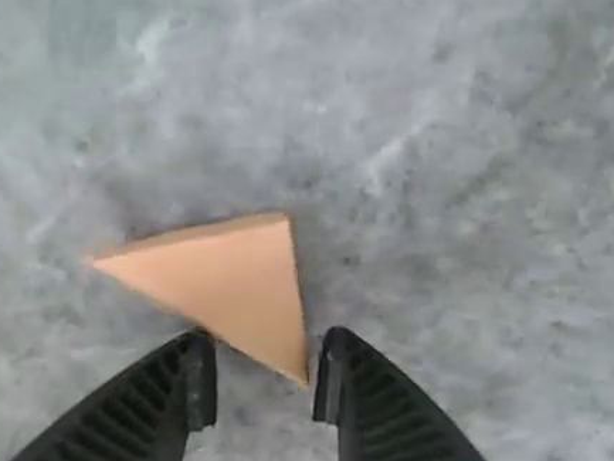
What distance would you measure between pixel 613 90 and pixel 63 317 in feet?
0.361

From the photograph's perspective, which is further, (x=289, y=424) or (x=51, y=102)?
(x=289, y=424)

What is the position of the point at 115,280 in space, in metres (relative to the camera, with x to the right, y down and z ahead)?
(-0.036, 0.009, 0.117)

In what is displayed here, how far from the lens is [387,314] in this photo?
0.130 m

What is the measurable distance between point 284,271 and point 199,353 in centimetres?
2.1

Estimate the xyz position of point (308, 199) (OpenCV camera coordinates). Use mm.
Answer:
(0, -6, 119)

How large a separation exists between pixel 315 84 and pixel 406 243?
0.118 feet

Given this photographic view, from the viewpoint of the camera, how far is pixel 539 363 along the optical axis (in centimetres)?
14.1

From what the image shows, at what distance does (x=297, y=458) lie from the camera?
0.137 metres

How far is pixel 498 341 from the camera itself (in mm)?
137

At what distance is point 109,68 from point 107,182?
1.9cm

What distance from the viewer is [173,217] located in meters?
0.115

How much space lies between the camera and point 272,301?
0.377ft

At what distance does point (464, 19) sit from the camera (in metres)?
0.112

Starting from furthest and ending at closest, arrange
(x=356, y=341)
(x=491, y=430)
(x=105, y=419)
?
1. (x=491, y=430)
2. (x=356, y=341)
3. (x=105, y=419)

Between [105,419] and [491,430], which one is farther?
[491,430]

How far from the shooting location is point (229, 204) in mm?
116

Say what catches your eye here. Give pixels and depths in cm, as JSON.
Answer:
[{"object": "tan triangle", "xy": [226, 281], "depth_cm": 11.2}]
